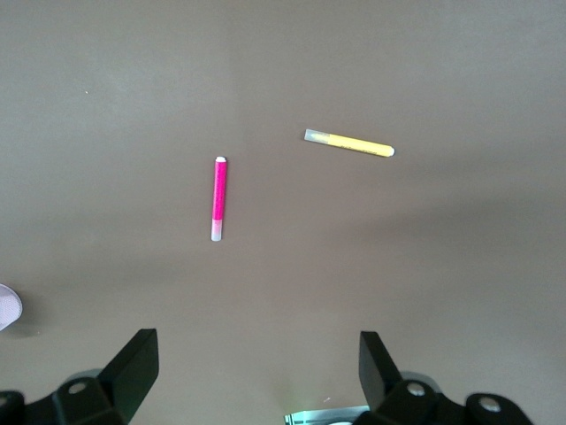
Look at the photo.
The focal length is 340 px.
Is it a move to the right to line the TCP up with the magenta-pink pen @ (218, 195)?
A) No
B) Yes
A

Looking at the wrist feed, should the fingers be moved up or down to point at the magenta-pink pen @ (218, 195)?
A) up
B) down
A

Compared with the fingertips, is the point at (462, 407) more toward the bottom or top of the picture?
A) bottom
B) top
A

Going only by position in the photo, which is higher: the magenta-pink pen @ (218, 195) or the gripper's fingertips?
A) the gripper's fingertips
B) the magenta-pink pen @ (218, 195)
B

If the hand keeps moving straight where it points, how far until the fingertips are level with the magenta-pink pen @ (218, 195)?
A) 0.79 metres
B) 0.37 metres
B

